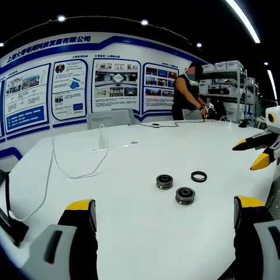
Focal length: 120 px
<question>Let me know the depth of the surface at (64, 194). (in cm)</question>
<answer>Looks like 25.7 cm.</answer>
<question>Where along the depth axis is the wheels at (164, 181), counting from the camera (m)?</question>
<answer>About 0.275 m.</answer>
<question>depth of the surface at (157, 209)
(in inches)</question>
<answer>8.5 in or so.</answer>
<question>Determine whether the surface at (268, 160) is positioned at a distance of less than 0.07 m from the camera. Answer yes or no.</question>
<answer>No.</answer>
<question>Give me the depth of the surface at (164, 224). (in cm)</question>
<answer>The depth is 17.6 cm.</answer>
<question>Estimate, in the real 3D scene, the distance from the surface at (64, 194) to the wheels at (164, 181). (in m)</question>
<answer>Approximately 0.265 m.</answer>
